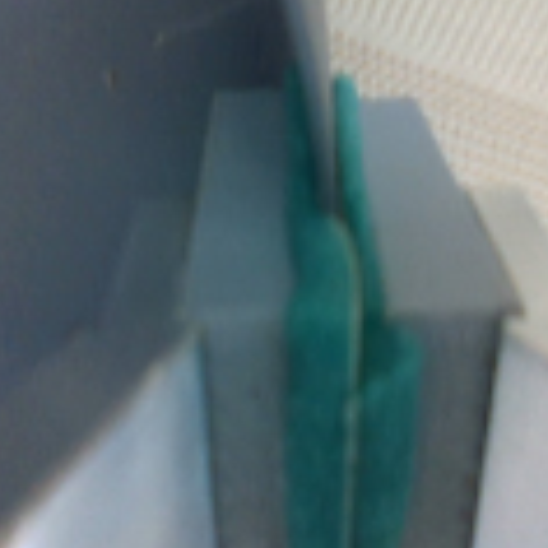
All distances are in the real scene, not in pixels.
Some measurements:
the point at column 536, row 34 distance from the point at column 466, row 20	13 millimetres
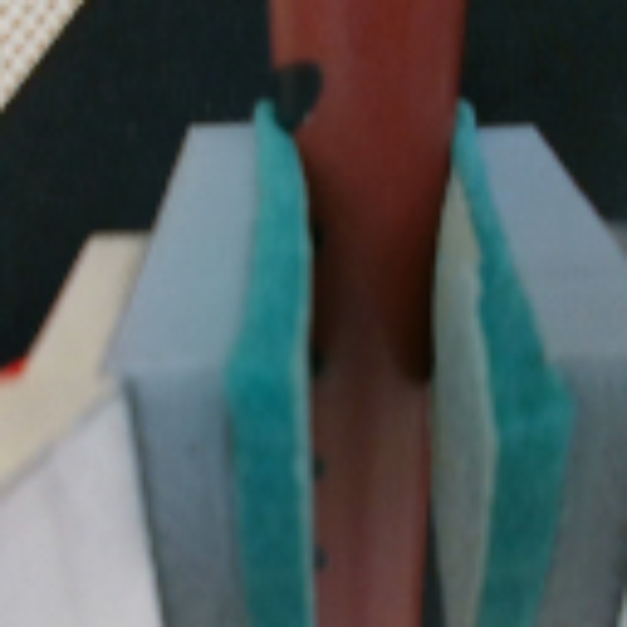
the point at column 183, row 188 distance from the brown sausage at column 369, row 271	25 millimetres
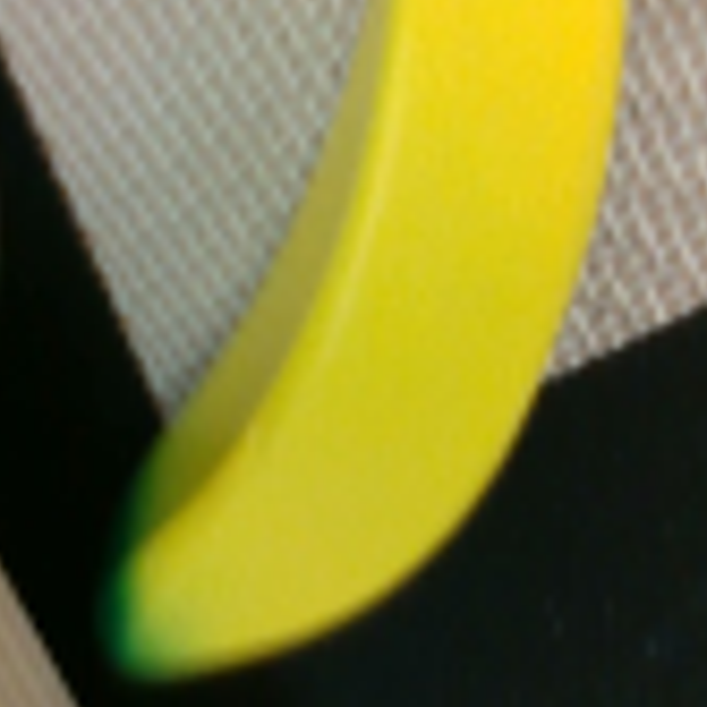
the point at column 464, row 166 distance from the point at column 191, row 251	33 millimetres
